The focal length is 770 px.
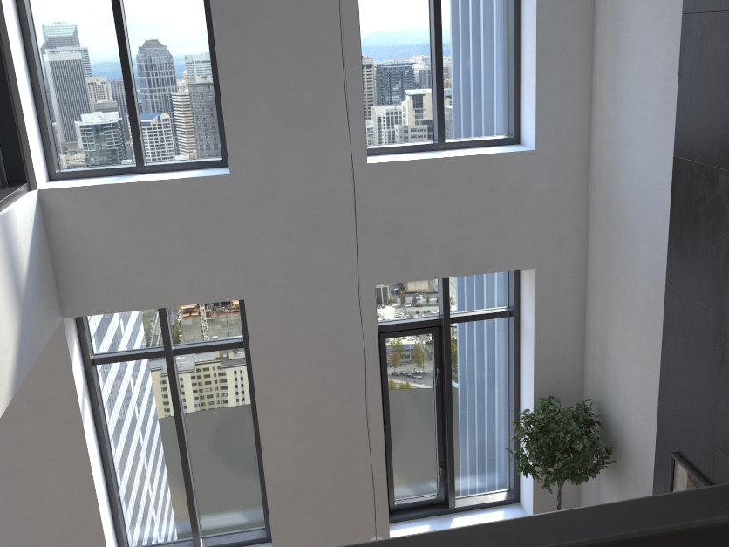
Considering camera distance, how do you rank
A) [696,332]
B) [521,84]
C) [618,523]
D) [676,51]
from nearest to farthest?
[618,523] → [696,332] → [676,51] → [521,84]

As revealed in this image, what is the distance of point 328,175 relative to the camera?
5.70m

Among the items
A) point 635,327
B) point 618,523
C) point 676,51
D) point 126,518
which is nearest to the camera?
point 618,523

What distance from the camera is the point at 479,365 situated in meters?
6.85

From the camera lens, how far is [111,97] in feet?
18.9

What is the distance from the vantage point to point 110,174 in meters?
5.79

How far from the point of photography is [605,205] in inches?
228

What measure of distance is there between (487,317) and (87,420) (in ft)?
11.0

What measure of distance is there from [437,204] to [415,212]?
0.58 feet

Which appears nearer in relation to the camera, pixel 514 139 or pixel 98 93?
pixel 98 93

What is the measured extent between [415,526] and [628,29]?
4.52 metres

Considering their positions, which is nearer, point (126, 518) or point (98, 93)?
point (98, 93)

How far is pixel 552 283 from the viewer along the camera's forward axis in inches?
245

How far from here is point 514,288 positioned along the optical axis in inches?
258

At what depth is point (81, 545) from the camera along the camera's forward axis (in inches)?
245

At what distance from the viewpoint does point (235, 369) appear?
651cm

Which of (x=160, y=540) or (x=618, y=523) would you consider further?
(x=160, y=540)

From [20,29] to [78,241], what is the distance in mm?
1493

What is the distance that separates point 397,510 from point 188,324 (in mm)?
2590

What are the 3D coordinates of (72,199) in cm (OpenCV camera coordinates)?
(-203, -52, 547)

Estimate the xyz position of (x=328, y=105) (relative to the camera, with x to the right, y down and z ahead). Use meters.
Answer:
(-0.26, -1.20, 5.55)

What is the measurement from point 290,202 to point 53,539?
10.8 ft

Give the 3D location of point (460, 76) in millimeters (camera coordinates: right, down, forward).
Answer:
(762, -1556, 6099)
